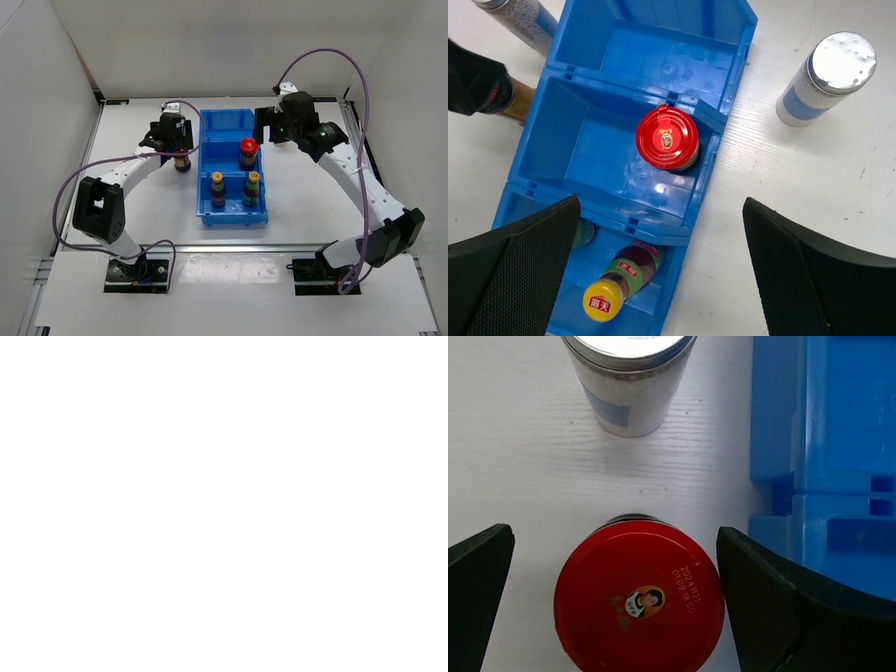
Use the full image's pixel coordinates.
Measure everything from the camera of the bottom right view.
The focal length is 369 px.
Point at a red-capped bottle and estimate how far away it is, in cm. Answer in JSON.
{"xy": [640, 619], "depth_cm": 13.8}
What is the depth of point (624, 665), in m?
0.14
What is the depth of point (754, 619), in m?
0.10
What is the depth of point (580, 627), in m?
0.14
